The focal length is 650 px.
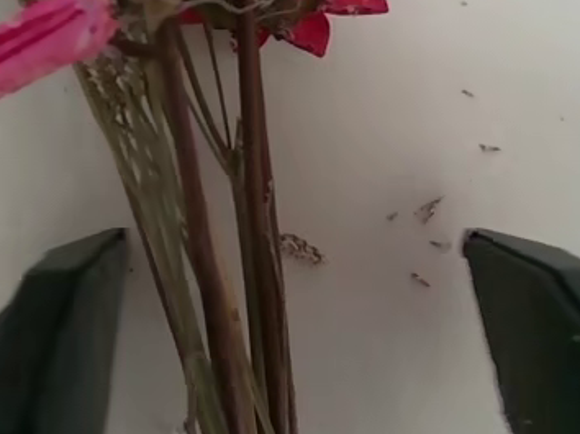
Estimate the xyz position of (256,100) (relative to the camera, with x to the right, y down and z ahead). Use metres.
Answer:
(-0.005, -0.019, 0.103)

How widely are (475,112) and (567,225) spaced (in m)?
0.029

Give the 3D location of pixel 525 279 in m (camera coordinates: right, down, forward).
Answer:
(0.031, 0.008, 0.088)

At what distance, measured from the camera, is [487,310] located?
0.102 metres

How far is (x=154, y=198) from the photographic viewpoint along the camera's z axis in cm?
9.9

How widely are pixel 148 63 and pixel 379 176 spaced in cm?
5.2

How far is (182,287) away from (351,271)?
1.35 inches

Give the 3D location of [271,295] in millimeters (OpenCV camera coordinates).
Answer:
(-3, 13, 105)

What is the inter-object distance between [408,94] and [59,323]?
8.4 centimetres

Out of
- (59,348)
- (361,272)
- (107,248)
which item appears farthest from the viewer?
(361,272)

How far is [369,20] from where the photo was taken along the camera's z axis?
0.425 feet

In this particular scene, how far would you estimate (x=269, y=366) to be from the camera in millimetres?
103

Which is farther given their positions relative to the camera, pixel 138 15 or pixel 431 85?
pixel 431 85

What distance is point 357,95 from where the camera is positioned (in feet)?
0.416

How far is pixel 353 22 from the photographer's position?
129 mm

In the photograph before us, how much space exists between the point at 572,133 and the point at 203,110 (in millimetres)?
78

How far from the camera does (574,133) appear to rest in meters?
0.137

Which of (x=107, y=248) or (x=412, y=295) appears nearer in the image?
(x=107, y=248)

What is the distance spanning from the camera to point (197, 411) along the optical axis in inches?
3.98

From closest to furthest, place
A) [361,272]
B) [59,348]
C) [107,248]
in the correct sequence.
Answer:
[59,348] < [107,248] < [361,272]

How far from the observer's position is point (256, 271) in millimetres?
104
